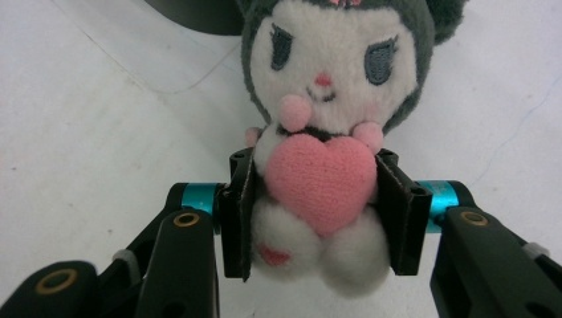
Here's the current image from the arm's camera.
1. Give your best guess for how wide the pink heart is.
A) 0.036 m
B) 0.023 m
B)
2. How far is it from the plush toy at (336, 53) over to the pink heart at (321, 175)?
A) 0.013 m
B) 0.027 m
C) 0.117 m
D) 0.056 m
B)
